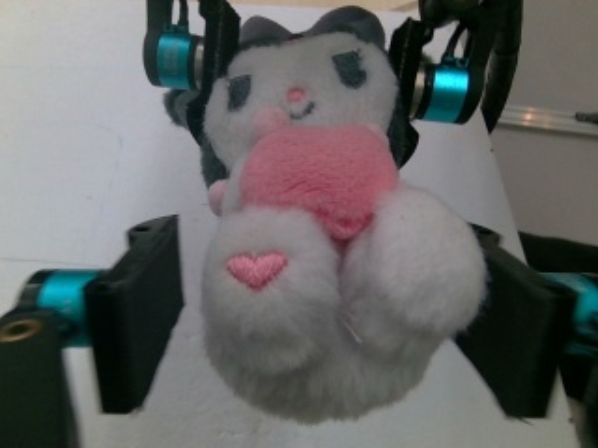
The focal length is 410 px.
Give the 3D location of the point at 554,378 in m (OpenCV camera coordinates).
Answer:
(0.044, 0.027, 0.074)

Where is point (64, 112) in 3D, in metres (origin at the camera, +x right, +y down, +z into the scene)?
(-0.205, -0.097, 0.337)

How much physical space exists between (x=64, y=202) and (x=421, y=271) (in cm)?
29.9

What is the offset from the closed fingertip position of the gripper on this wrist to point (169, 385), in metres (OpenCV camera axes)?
(-0.076, 0.086, 0.115)

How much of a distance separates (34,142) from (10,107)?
5.4cm

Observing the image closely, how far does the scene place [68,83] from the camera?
358mm

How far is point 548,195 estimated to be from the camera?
3.812 ft

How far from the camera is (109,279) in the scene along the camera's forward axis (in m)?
0.069

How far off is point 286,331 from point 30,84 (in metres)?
0.407

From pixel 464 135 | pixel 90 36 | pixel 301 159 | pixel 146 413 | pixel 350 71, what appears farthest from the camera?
pixel 90 36

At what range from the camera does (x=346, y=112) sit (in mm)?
94

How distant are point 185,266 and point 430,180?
19.6 cm

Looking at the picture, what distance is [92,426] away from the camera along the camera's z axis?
214 millimetres

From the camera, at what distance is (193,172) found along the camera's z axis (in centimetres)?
31.2

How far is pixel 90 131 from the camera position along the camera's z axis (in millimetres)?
328

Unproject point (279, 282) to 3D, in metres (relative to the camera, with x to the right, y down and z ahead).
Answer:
(-0.003, 0.009, 0.063)

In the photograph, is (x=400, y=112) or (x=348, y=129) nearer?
(x=348, y=129)

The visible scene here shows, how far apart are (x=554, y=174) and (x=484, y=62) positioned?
1.283 m

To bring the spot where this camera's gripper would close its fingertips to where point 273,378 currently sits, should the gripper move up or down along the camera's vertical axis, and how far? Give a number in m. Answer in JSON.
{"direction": "down", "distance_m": 0.018}

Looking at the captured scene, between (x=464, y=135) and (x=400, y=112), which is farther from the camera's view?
(x=464, y=135)

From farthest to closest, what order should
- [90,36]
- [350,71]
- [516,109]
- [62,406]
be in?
[516,109]
[90,36]
[350,71]
[62,406]

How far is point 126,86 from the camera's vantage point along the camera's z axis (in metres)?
0.360

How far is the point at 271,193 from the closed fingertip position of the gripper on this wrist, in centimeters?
4.6

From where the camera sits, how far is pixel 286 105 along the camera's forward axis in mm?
94

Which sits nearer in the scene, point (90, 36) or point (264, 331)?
point (264, 331)

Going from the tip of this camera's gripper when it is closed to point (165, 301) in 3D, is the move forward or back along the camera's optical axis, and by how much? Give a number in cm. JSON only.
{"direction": "back", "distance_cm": 2.8}

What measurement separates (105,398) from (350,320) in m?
0.046
